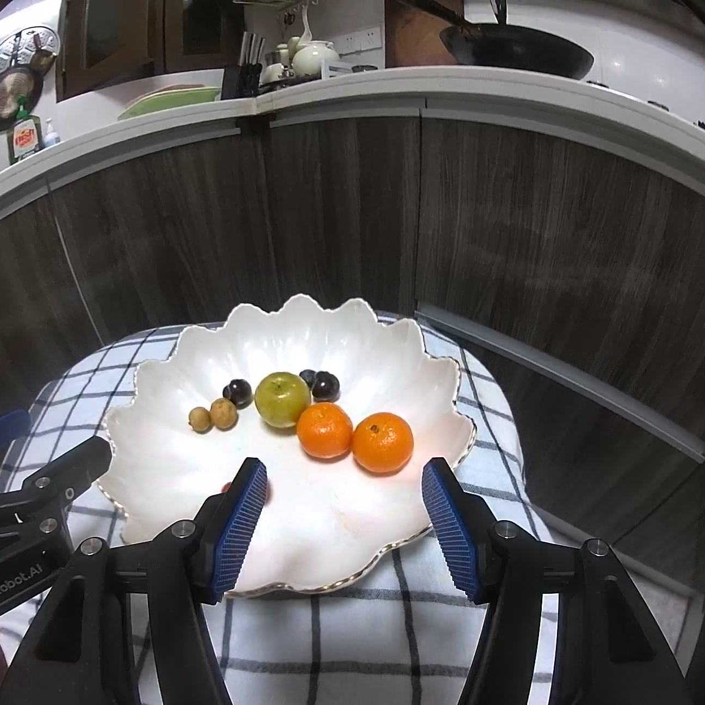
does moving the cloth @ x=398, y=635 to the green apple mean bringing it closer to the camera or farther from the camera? Farther.
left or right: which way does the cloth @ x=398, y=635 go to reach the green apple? Left.
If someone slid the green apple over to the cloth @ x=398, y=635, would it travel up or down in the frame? Down.
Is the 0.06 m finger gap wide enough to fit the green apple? Yes.
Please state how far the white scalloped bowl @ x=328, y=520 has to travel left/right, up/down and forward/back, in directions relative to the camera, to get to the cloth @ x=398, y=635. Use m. 0.044 m right / 0.059 m down / 0.062 m back.
